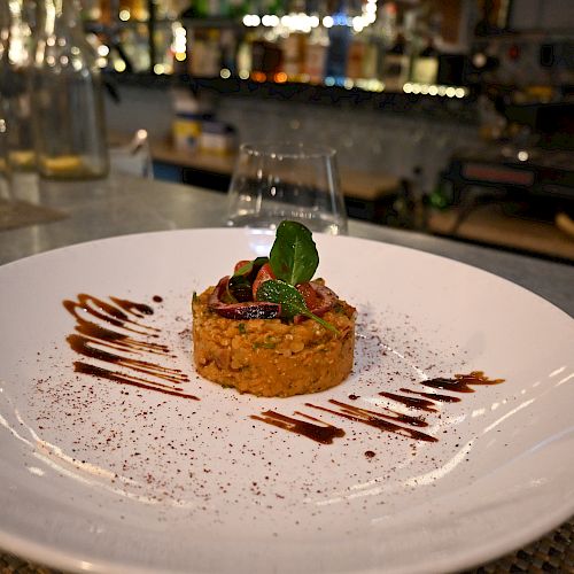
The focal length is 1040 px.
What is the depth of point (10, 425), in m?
0.472
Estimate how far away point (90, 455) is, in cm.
46.4
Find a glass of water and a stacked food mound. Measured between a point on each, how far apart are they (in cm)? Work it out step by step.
Glass of water: pixel (286, 187), depth ≈ 64.5 cm
Stacked food mound: pixel (274, 323), depth ≈ 53.6 cm
Difference across the image ≈ 8.1 cm
Depth difference = 64.5 − 53.6 = 10.9 cm
Straight-line distance = √(difference across the image² + depth difference²) = √(8.1² + 10.9²) = 13.6 cm
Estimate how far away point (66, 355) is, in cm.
54.4
